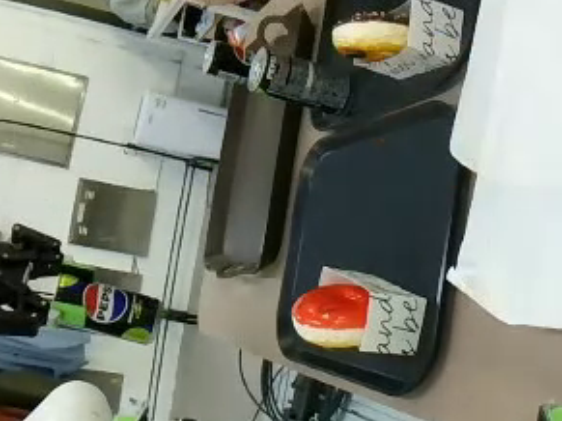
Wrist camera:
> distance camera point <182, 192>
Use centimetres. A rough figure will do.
438
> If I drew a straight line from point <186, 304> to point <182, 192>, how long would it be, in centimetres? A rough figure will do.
71
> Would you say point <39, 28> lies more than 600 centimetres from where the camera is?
nope
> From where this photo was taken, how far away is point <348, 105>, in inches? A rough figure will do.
32
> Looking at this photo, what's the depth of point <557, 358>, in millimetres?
432
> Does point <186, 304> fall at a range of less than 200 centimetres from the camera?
nope
